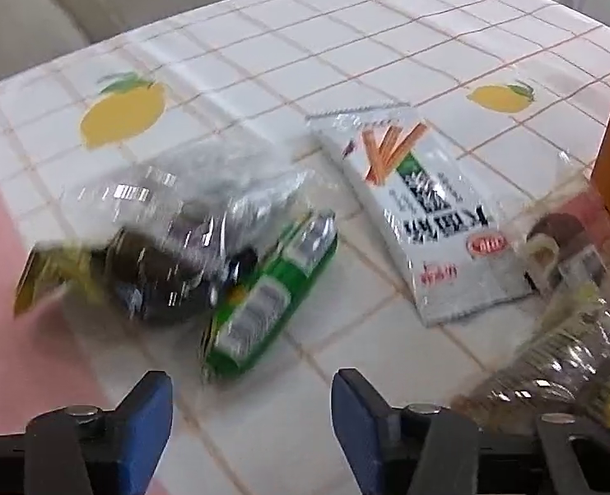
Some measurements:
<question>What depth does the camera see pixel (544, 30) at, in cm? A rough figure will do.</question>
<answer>about 44 centimeters</answer>
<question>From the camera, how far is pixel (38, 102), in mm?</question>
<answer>about 360 millimeters</answer>
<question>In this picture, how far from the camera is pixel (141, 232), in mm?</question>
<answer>about 207 millimeters</answer>
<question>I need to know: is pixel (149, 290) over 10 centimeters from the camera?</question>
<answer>yes</answer>
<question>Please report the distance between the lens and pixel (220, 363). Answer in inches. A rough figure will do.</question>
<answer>about 8 inches</answer>
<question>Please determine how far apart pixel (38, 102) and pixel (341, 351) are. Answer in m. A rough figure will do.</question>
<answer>about 0.26 meters</answer>
